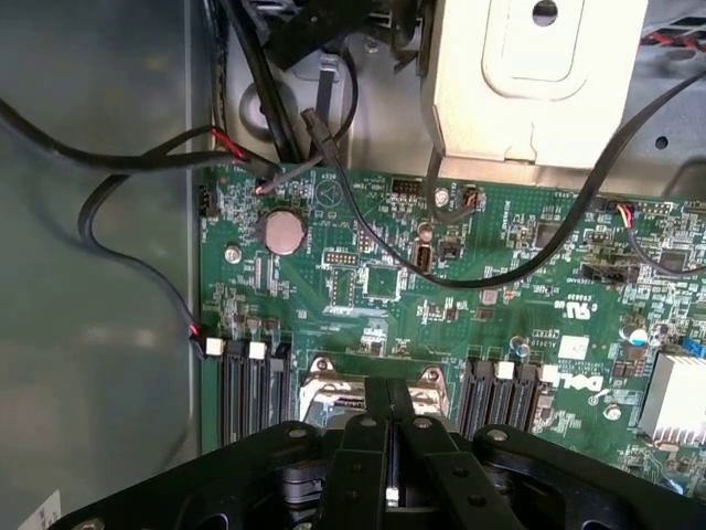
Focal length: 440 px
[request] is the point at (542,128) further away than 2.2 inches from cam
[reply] Yes
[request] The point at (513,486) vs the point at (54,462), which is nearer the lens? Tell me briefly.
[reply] I'd say the point at (513,486).
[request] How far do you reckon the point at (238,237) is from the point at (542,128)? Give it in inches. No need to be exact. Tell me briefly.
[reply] Roughly 6 inches in a straight line.
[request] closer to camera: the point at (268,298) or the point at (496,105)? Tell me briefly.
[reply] Looks like the point at (496,105).
